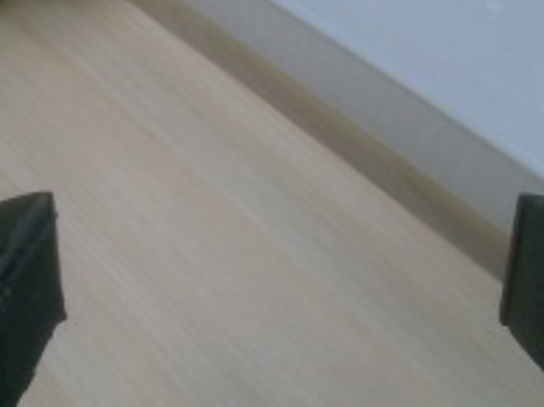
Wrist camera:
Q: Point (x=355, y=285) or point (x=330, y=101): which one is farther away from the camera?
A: point (x=330, y=101)
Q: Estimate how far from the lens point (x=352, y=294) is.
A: about 0.200 meters
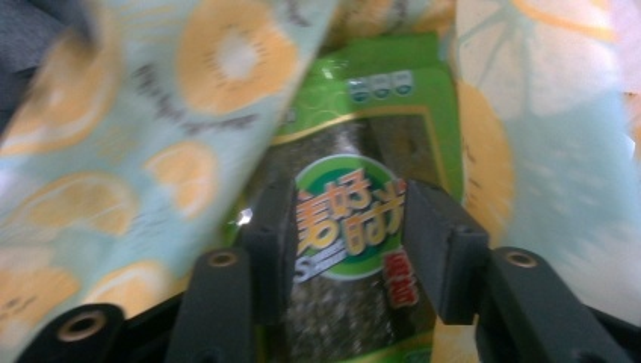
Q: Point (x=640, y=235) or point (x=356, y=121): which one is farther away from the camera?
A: point (x=356, y=121)
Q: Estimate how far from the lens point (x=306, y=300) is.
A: about 0.138 meters
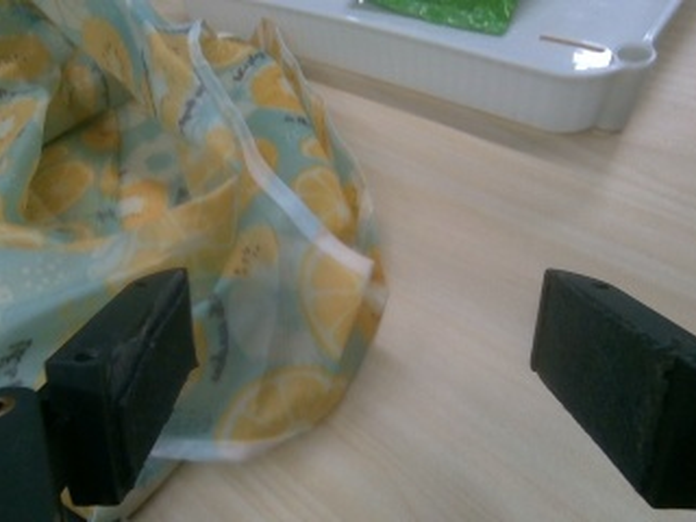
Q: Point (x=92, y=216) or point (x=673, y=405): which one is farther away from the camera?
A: point (x=92, y=216)
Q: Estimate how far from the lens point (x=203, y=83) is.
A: about 0.213 meters
